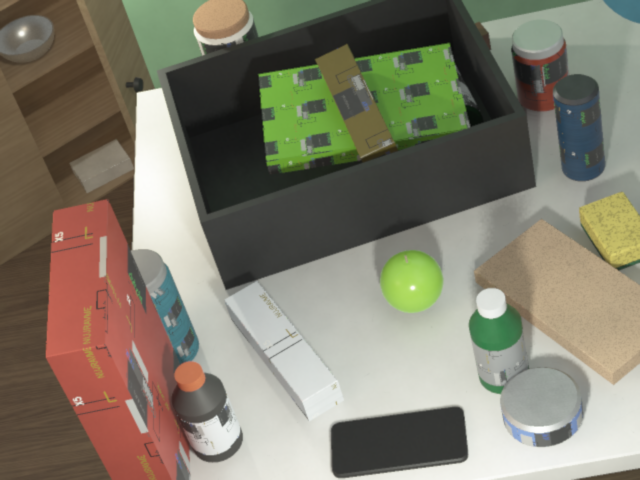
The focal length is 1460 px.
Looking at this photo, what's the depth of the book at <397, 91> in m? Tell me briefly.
In this image, the depth of the book at <397, 91> is roughly 1.81 m.

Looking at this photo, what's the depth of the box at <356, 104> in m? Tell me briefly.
In this image, the depth of the box at <356, 104> is roughly 1.76 m.

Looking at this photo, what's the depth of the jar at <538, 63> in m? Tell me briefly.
In this image, the depth of the jar at <538, 63> is roughly 1.81 m.

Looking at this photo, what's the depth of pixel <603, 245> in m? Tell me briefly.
In this image, the depth of pixel <603, 245> is roughly 1.67 m.

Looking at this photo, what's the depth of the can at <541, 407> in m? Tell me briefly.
In this image, the depth of the can at <541, 407> is roughly 1.53 m.

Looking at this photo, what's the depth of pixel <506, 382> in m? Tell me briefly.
In this image, the depth of pixel <506, 382> is roughly 1.57 m.

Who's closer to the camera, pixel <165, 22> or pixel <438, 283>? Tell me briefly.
Of the two, pixel <165, 22> and pixel <438, 283>, the one nearest the camera is pixel <438, 283>.

